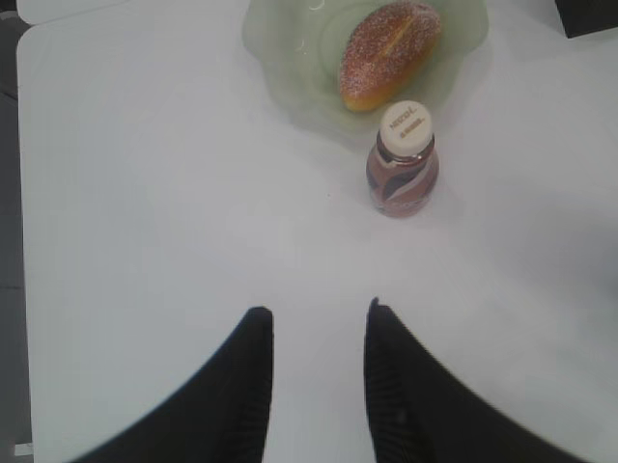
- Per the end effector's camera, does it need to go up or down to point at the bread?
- up
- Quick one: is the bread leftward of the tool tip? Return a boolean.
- false
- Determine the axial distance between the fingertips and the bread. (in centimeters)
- about 33.5cm
